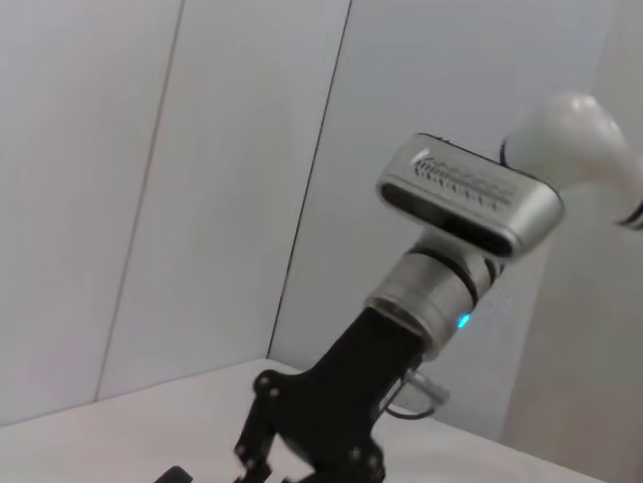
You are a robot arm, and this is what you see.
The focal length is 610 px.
Which is the more faraway one, point 153,118 or point 616,69?
=> point 616,69
Is the separation between point 339,78 and the camera under 48 centimeters?
=> no
Tell me the distance from the viewpoint to point 176,418.
=> 68.2 centimeters
